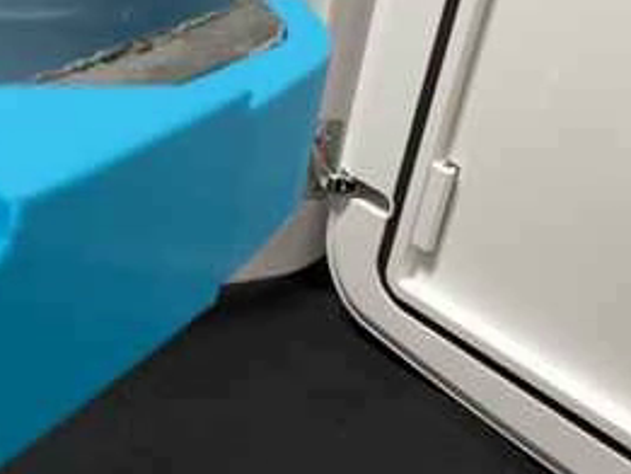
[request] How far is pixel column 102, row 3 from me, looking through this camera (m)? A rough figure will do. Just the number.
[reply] 0.54
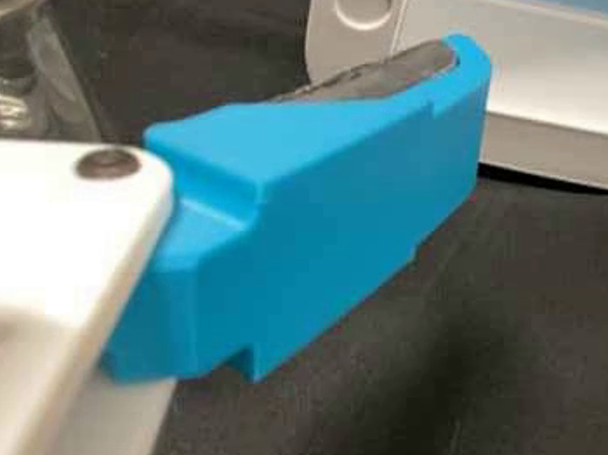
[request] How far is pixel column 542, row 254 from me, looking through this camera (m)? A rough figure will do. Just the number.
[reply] 0.25
